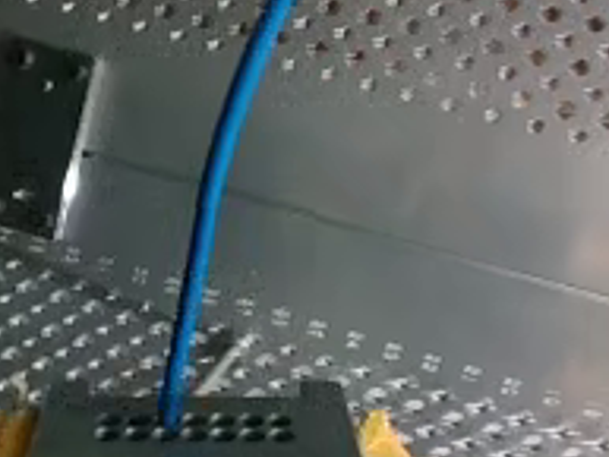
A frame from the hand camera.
Q: What's the distance to the surface at [140, 61] from the camera position in centimetres?
A: It's about 49.3 cm away.
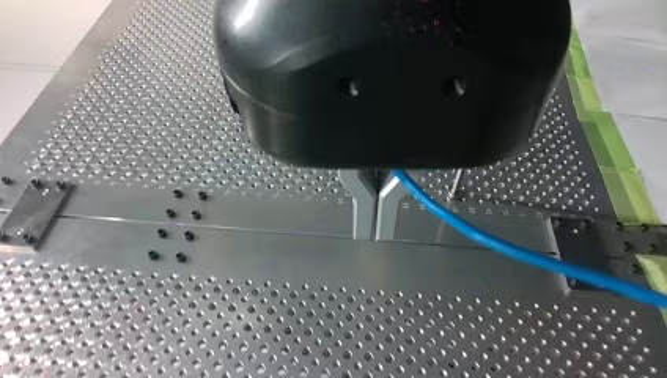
Q: What's the distance to the surface at [197, 151] from the camera position in centimetres?
A: It's about 63.2 cm away.
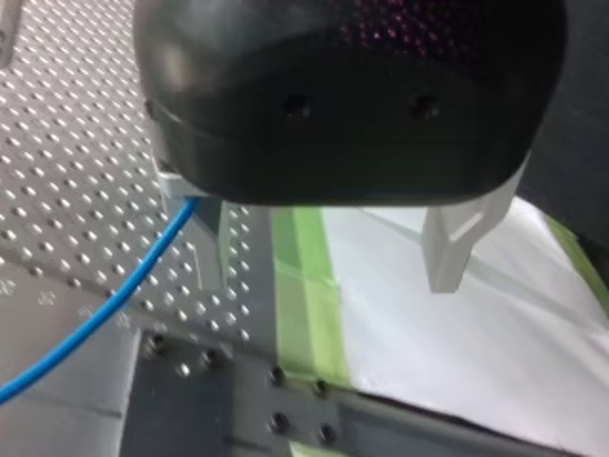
Q: What's the distance to the surface at [469, 395] from the camera position in centimetres?
A: It's about 41.9 cm away.
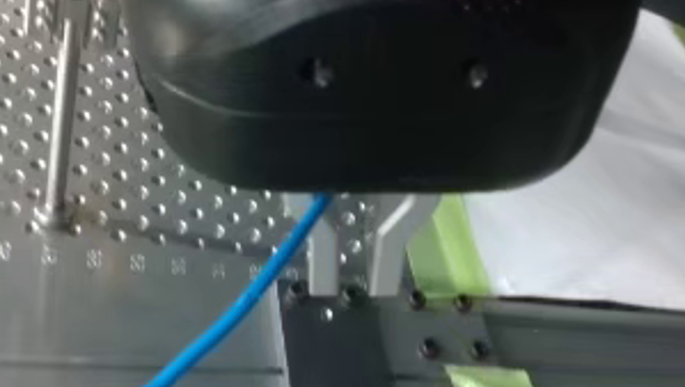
Q: What's the distance to the surface at [278, 241] from the camera position in centimetres?
A: It's about 37.5 cm away.
